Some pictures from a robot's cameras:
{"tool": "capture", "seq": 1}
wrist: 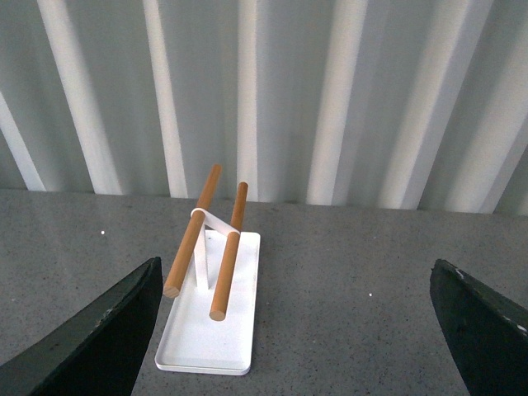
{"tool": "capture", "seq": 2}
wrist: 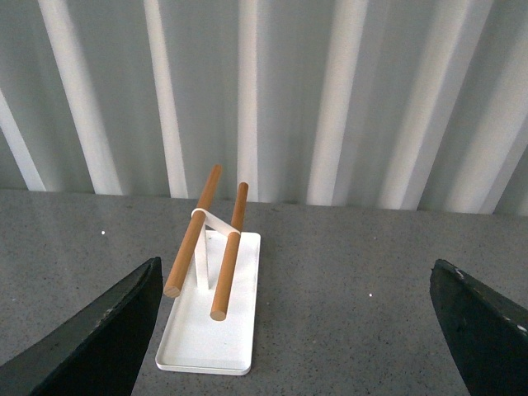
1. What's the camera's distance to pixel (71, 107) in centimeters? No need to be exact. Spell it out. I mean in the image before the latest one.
fifty-eight centimetres
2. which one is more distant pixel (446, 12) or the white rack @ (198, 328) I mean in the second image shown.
pixel (446, 12)
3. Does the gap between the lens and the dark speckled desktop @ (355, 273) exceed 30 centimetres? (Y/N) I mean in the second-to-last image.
Y
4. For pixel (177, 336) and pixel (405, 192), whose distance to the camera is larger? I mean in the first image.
pixel (405, 192)
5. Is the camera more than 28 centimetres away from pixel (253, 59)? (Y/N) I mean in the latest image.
Y
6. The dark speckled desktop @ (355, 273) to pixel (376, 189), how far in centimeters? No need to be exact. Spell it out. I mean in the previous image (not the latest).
twenty-four centimetres
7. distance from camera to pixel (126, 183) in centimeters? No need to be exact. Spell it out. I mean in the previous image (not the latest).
sixty-eight centimetres
